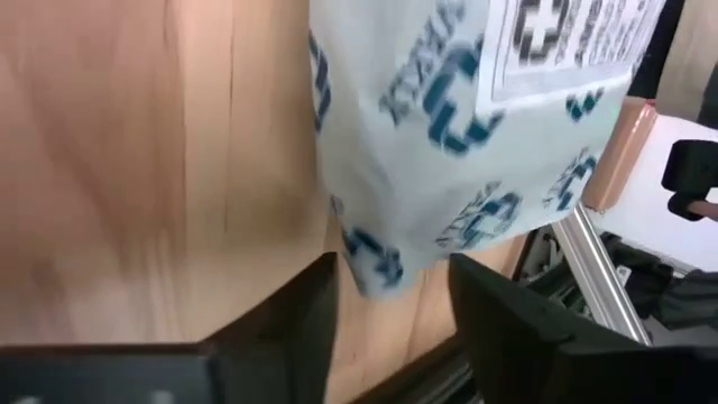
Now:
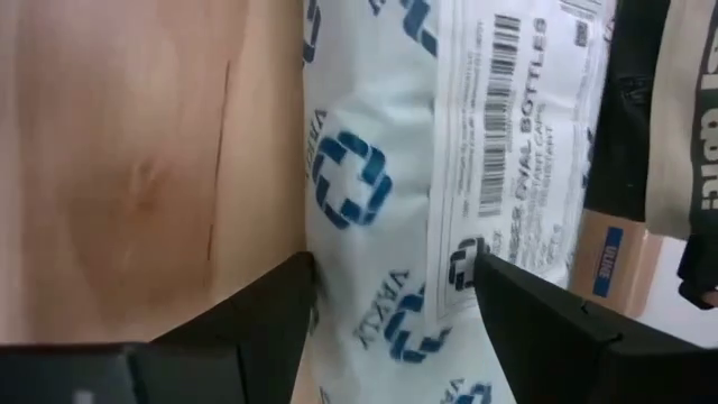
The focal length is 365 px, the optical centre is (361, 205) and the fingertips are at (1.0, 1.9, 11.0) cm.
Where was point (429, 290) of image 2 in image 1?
[487, 49]
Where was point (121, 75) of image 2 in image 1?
out of view
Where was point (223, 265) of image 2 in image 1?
[195, 35]
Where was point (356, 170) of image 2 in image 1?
out of view
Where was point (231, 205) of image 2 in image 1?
out of view
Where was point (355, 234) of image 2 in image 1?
out of view
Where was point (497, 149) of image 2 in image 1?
out of view
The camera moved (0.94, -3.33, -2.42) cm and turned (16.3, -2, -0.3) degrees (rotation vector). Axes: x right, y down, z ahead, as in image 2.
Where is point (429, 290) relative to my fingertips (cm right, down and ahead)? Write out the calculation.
Match in image 1: (487, 49)
Lens distortion: small
With the camera's turn undone = (487, 49) rotated by (-16.3, 2, 0.3) degrees = (492, 161)
Shift in y = 161 - 290 = -129 px
Pixels from centre = 161 - 205 = -44 px
Depth = (focal length * move down - pixels from centre * move ahead) / shift = (365 * (-3.33) - (-44) * (-2.42)) / (-129) = (-1215.45 - 106.48) / (-129) = -1321.93 / (-129) = 10.2 cm
Right of the camera = (x - centre x) * depth / focal length = (429 - 361) * 10.2 / 365 = 1.9 cm
Down from the camera = (y - centre y) * depth / focal length = (290 - 205) * 10.2 / 365 = 2.4 cm
Offset = (right, down, depth) - fingertips = (1.9, 2.4, 10.2) - (1.0, 1.9, 11.0) = (0.9, 0.5, -0.8) cm
If I closed now, would that point be between the fingertips? yes
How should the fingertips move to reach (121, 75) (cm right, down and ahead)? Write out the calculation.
Match in image 1: out of view, so can't triangulate
Depth ≈ 9.0 cm
Right of the camera = (x - centre x) * depth / focal length = (121 - 361) * 9.0 / 365 = -5.9 cm
Down from the camera = (y - centre y) * depth / focal length = (75 - 205) * 9.0 / 365 = -3.2 cm
Offset = (right, down, depth) - fingertips = (-5.9, -3.2, 9.0) - (1.0, 1.9, 11.0) = (-6.9, -5.1, -2.0) cm
If I closed now, would that point be between the fingertips? no
